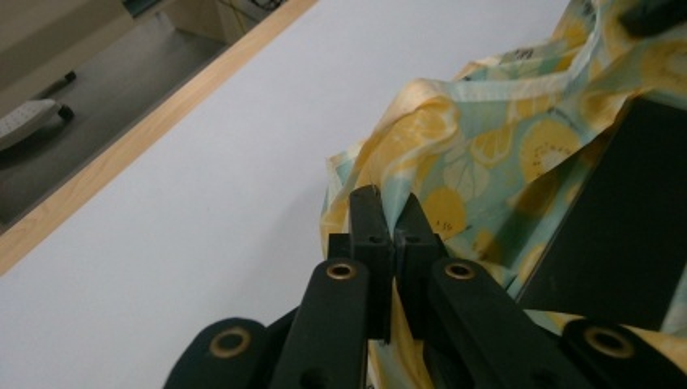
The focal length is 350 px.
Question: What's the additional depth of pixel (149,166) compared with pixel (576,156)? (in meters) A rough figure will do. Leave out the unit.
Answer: 0.13

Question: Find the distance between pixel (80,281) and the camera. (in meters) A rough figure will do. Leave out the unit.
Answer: 0.27

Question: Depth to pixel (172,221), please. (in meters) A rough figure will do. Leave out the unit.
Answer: 0.29

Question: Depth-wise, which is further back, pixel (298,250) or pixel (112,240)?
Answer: pixel (112,240)

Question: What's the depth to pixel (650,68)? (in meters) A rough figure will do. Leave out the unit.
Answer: 0.19

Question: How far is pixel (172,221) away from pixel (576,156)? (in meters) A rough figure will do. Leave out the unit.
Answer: 0.29

